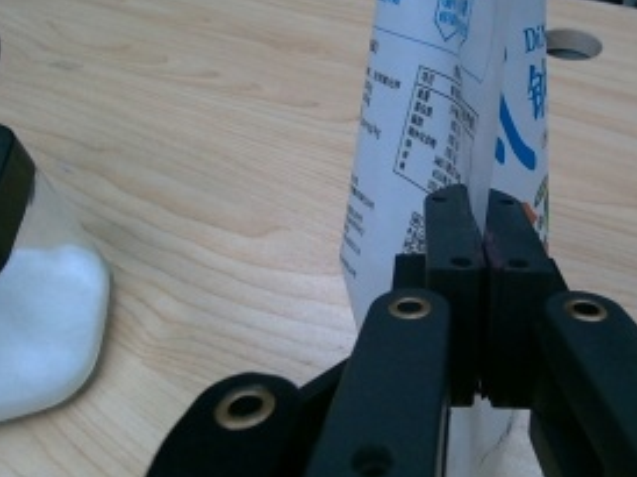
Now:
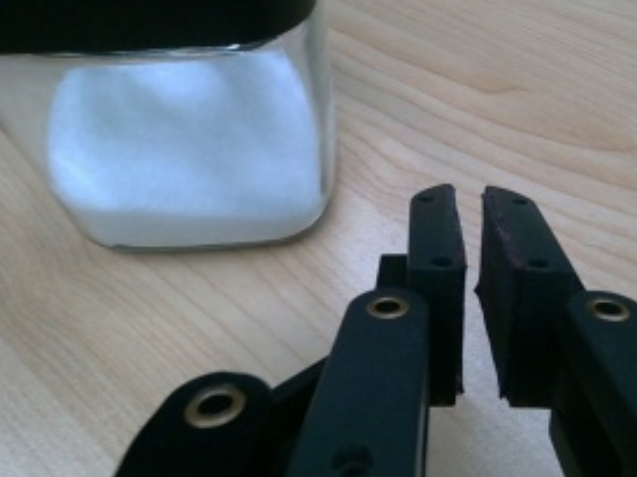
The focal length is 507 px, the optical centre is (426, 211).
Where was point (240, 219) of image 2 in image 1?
[8, 402]
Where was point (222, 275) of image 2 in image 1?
[4, 445]
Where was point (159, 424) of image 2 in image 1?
on the gripper
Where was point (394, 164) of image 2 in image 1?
[162, 318]
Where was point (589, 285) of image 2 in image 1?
hidden
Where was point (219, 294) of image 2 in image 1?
out of view
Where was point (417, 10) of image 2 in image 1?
[210, 164]
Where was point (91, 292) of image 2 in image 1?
out of view
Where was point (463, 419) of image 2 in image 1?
out of view
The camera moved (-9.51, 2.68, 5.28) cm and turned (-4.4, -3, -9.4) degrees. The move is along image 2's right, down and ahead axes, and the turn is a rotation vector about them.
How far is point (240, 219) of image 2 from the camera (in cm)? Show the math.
In image 1: (8, 402)
Lens distortion: small
Without the rotation = (8, 402) rotated by (4.4, 3, 9.4) degrees = (38, 288)
Disparity in x = 38 - 240 = -202 px
Pixels from centre = 38 - 426 = -388 px
Depth = (focal length * move right - pixels from centre * move ahead) / disparity = (507 * (-9.51) - (-388) * 5.28) / (-202) = (-4821.57 - (-2048.64)) / (-202) = -2772.93 / (-202) = 13.7 cm
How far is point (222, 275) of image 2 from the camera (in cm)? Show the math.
In image 1: (4, 445)
Lens distortion: small
Without the rotation = (4, 445) rotated by (4.4, 3, 9.4) degrees = (30, 327)
Disparity in x = 30 - 222 = -192 px
Pixels from centre = 30 - 426 = -396 px
Depth = (focal length * move right - pixels from centre * move ahead) / disparity = (507 * (-9.51) - (-396) * 5.28) / (-192) = (-4821.57 - (-2090.88)) / (-192) = -2730.69 / (-192) = 14.2 cm
